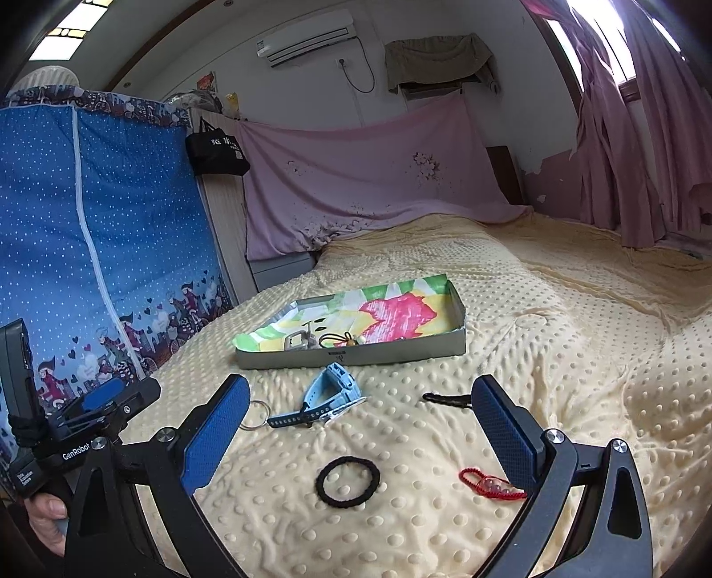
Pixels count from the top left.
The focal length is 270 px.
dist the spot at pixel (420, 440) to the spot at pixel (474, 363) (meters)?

0.129 meters

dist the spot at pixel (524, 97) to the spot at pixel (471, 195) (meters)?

0.800 meters

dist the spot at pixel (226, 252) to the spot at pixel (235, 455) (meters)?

1.464 meters

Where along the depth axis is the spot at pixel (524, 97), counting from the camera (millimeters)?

1068 millimeters

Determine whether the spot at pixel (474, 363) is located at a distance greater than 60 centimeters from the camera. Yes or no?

no

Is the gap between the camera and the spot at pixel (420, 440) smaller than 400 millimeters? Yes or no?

yes

